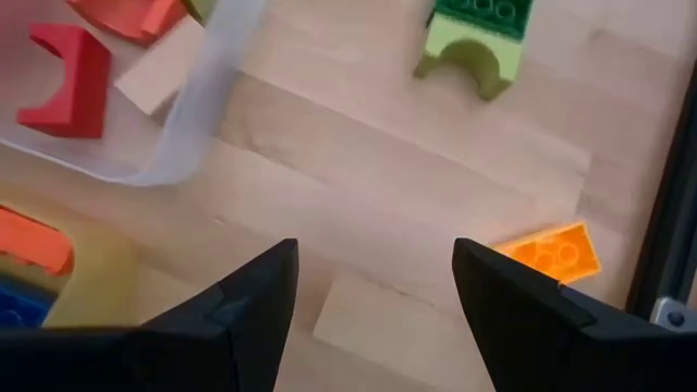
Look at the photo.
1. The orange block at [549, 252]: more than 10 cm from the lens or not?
yes
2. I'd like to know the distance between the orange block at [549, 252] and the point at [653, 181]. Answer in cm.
10.6 cm
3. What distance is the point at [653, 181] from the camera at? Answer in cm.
24.7 cm
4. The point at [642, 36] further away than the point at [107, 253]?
yes
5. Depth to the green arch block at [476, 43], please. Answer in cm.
22.7 cm
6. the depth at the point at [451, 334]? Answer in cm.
22.9 cm
